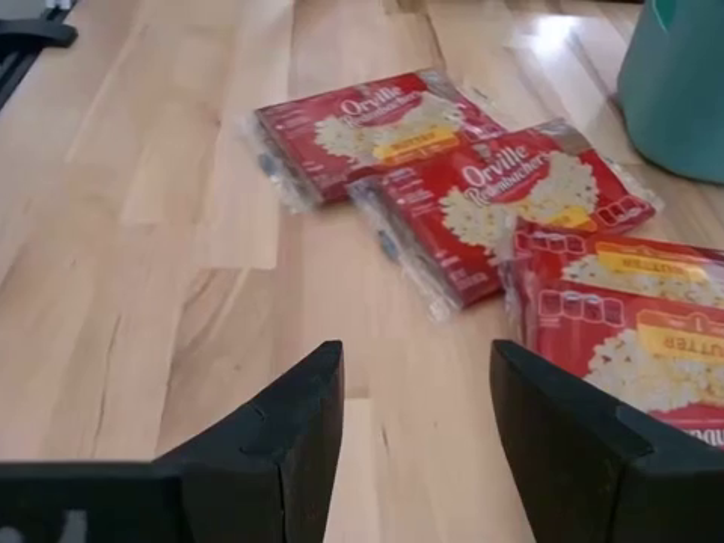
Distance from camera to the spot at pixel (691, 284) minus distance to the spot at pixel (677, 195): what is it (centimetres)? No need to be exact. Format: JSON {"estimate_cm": -8}
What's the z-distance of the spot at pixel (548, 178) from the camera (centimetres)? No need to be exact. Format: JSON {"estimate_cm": 32}
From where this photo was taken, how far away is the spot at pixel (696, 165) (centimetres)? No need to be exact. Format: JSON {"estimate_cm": 34}
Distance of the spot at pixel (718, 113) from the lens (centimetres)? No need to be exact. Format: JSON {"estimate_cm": 31}
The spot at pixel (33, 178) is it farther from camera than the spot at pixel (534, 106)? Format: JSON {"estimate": false}
